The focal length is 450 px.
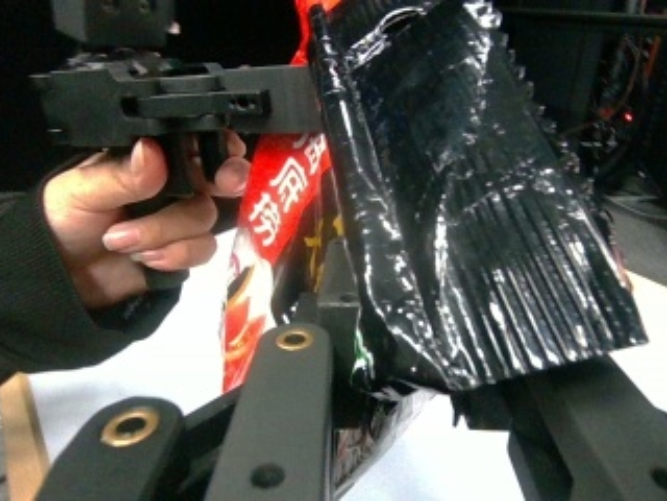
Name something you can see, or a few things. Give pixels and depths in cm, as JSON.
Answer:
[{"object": "black foil", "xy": [457, 209], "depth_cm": 7.0}]

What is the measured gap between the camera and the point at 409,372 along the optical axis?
0.064 metres

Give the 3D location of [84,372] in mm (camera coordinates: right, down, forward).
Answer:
(-226, 111, 422)

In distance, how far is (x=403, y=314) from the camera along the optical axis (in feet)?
0.219

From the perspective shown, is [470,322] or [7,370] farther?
[7,370]

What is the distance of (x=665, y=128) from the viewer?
1.797 m

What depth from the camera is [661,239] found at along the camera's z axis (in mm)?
1627

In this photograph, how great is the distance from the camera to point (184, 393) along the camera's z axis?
1.278ft

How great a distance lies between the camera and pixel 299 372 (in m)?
0.064

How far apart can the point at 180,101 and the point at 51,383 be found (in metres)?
0.357

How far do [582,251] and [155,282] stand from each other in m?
0.230

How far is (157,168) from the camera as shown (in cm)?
19.7

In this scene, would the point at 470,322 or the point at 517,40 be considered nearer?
the point at 470,322

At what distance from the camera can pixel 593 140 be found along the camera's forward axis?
1.703 m

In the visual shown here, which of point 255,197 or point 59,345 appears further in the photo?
point 59,345

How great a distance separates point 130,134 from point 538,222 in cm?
16.6

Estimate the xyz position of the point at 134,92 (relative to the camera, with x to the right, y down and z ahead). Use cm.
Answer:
(-7.5, -6.0, 17.6)

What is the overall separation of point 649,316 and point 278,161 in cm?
40.8
